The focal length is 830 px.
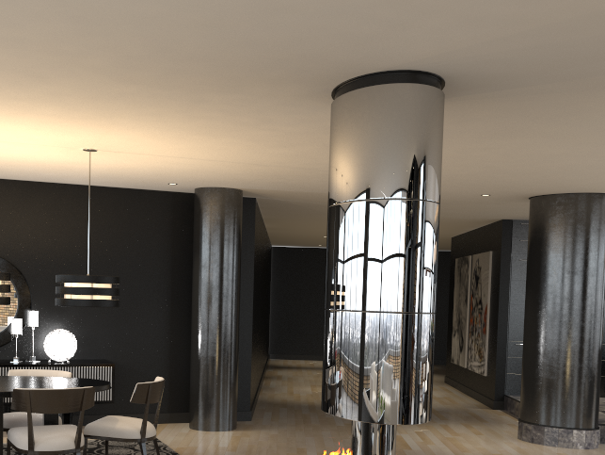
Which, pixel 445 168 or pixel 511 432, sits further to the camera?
pixel 511 432

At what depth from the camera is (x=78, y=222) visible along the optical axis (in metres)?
9.39

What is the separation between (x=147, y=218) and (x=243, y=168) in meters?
2.21

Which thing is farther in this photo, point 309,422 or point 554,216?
point 309,422

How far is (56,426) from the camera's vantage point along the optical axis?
653 cm

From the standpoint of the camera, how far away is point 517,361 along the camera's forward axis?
11910mm

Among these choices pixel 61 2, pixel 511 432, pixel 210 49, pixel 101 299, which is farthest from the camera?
pixel 511 432

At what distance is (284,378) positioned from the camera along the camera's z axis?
1545cm

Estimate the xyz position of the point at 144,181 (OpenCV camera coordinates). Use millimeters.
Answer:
(-1699, -488, 9032)

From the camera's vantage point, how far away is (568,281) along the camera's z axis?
902 cm

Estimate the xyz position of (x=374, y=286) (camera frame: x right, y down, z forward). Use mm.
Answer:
(383, 314, 4406)

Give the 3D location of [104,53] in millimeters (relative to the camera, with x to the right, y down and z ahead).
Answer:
(-987, -858, 4278)

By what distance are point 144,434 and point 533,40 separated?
4.51 meters

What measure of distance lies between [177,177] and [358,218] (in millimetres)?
4470

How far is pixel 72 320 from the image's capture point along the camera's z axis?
9281 millimetres

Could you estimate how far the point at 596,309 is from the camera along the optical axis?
8942 millimetres

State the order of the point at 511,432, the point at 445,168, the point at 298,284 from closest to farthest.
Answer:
1. the point at 445,168
2. the point at 511,432
3. the point at 298,284

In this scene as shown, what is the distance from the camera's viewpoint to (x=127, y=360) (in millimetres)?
9485

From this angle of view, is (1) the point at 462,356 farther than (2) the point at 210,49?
Yes

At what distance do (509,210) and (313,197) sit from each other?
269cm

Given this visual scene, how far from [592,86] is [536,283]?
4.88m

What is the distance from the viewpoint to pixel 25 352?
9.05 m

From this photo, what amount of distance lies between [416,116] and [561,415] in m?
5.61
